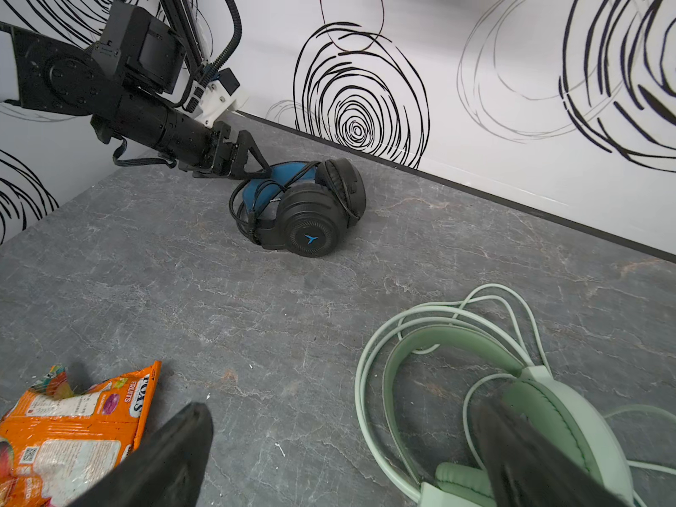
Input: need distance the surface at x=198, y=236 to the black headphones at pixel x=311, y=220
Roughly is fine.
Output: 22 cm
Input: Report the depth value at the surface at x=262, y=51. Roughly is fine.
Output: 61 cm
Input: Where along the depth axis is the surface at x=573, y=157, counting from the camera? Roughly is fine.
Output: 42 cm
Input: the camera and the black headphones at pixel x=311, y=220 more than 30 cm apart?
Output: Yes
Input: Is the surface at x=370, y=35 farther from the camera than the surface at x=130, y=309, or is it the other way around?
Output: The surface at x=370, y=35
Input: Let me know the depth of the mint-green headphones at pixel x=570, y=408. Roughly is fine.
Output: 22 cm
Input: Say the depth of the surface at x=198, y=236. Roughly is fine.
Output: 47 cm
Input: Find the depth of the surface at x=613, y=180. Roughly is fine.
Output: 41 cm
